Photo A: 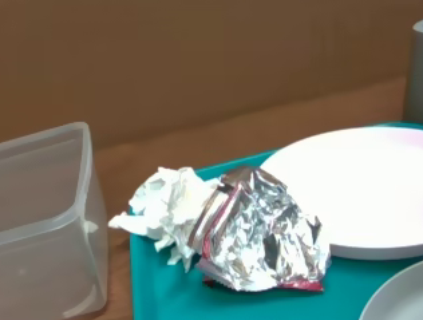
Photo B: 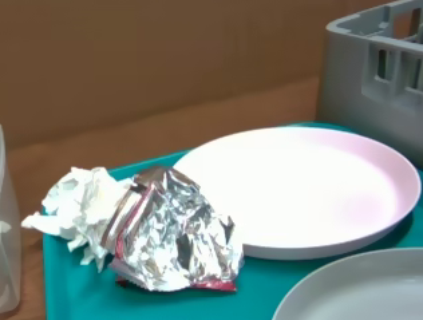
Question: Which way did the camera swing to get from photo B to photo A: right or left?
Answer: left

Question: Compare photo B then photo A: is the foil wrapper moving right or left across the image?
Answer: right

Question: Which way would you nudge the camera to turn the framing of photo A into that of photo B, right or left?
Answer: right

